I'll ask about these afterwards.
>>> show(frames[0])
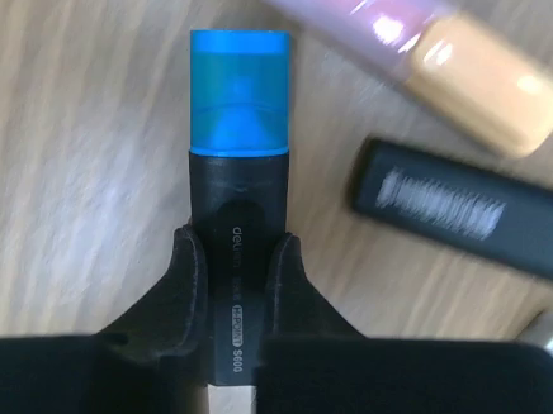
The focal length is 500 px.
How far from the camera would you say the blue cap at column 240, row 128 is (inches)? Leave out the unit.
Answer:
4.8
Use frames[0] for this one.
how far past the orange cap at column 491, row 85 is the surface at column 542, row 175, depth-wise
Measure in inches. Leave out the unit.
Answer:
1.0
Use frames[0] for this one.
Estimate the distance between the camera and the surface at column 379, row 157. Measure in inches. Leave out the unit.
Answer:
5.3
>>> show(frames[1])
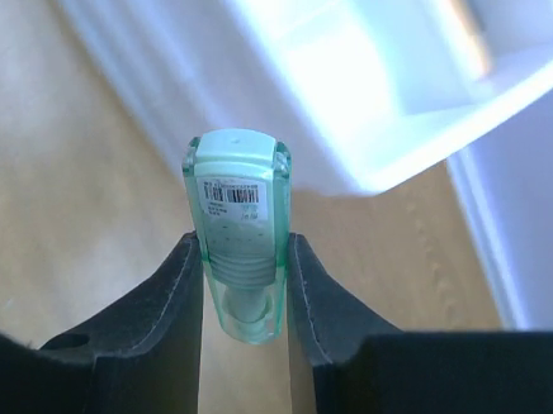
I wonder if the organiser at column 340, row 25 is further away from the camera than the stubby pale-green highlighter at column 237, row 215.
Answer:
yep
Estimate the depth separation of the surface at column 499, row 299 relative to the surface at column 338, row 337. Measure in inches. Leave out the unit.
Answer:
18.9
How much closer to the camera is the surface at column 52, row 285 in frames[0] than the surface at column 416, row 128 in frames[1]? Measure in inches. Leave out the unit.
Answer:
1.8
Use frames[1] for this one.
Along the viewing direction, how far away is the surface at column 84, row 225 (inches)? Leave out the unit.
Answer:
14.2
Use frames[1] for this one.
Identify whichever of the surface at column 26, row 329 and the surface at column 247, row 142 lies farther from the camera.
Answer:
surface at column 26, row 329
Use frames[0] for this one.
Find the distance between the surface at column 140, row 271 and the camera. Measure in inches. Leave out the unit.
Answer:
6.2
